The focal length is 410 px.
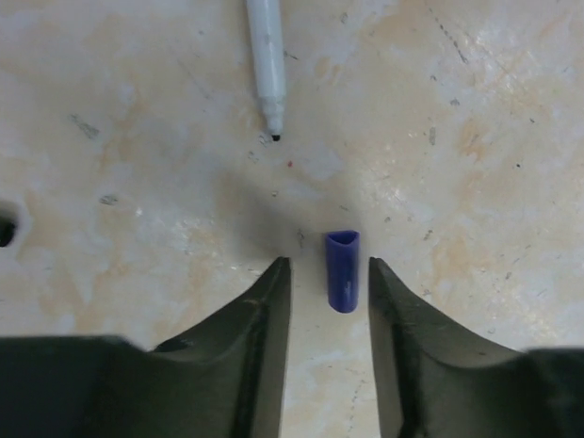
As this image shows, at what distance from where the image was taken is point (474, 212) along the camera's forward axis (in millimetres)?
152

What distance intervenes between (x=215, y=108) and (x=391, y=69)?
0.194 feet

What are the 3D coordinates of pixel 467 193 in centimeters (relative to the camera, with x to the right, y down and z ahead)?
(6.7, -1.0, 14.8)

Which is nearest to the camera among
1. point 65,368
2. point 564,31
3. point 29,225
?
point 65,368

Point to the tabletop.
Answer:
(536,132)

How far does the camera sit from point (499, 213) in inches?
5.97

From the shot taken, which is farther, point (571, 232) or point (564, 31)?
point (571, 232)

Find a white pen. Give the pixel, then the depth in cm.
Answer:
[266,56], 12.2 cm

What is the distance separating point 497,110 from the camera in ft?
0.45

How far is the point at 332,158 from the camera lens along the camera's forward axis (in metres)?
0.14

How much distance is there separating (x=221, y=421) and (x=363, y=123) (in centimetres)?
10.4

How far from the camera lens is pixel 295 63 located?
130 millimetres

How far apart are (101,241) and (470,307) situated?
0.15 metres

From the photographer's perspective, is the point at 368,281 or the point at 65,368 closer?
the point at 65,368

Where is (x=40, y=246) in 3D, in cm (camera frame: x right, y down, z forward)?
(-9.0, 1.0, 15.3)

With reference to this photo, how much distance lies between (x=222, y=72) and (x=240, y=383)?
3.80 inches

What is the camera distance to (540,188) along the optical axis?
148 mm

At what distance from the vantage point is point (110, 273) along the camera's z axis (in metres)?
0.16

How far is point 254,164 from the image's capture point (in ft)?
0.47
